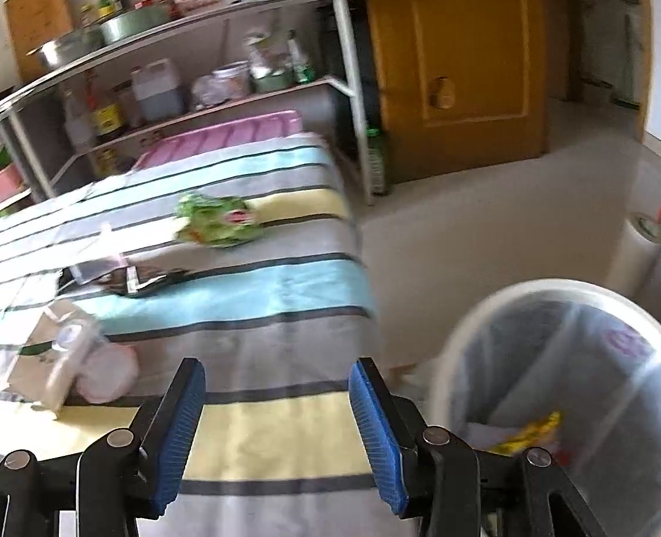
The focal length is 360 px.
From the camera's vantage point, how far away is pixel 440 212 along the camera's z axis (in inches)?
45.48

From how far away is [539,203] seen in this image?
45.27 inches

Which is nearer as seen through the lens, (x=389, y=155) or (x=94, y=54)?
(x=94, y=54)

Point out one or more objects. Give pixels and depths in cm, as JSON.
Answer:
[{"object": "white lined trash bin", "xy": [571, 412], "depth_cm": 28.9}, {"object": "carton", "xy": [42, 359], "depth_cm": 17.4}]

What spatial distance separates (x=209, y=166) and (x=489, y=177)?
47.11 inches

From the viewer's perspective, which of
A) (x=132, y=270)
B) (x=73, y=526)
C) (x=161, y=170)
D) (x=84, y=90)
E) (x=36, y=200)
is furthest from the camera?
(x=84, y=90)

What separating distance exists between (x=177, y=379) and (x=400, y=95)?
3.971 feet

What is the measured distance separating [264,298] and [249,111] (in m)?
1.16

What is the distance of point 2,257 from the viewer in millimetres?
334

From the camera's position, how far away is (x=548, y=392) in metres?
0.30

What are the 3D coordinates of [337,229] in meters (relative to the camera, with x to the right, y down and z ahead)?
(0.005, -0.030, 0.280)

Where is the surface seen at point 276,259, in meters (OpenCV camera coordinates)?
(-0.038, -0.006, 0.256)

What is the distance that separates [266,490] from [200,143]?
1.07 m

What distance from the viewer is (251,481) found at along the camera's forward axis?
14.1 centimetres

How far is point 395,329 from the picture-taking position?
84.1 centimetres

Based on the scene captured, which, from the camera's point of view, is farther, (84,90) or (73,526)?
(84,90)

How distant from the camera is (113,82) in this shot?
39.78 inches

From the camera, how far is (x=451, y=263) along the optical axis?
3.211ft
